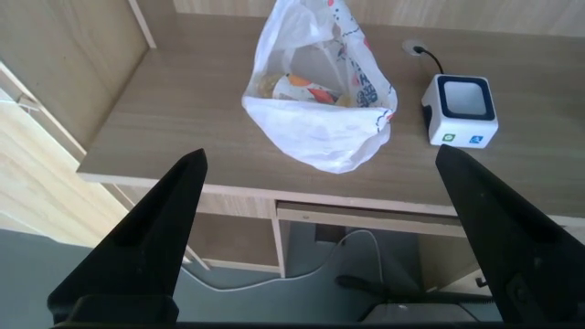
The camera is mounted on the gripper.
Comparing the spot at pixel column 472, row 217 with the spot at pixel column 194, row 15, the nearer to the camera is the spot at pixel column 472, row 217.
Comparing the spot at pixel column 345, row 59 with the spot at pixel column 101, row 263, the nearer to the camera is the spot at pixel column 101, row 263.
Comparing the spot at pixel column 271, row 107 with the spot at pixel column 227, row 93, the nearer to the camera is the spot at pixel column 271, row 107.
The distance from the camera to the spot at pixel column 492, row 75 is 23.8 inches.
